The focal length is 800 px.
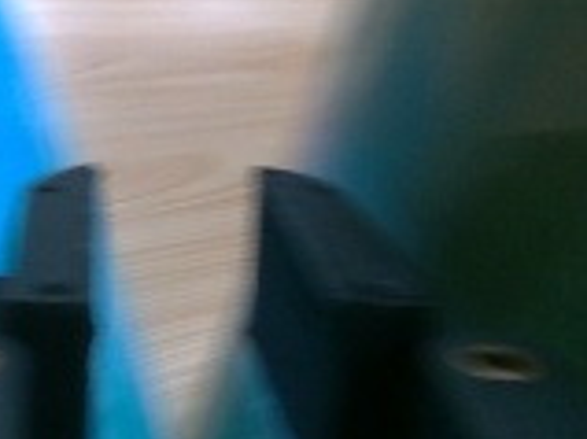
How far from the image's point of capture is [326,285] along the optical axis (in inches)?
3.22

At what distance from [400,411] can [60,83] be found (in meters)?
0.25

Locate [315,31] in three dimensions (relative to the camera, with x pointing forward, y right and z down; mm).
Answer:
(404, 9, -93)

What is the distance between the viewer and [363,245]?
0.09 meters

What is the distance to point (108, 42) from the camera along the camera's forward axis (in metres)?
0.33

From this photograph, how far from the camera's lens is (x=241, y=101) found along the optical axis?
0.34 metres

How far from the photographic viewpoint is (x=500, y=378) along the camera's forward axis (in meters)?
0.07

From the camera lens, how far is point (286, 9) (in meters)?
0.41

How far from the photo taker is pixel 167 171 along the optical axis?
29.0 centimetres

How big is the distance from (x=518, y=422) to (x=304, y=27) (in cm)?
35.1

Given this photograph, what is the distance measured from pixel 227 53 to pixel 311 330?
11.46 inches

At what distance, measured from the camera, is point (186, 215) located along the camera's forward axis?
277 mm

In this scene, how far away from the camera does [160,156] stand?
294 millimetres

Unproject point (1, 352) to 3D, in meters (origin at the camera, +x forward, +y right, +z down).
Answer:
(0.068, -0.026, 0.012)

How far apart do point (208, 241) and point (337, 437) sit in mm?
193

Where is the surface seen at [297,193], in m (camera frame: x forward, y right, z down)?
(0.105, 0.000, -0.003)
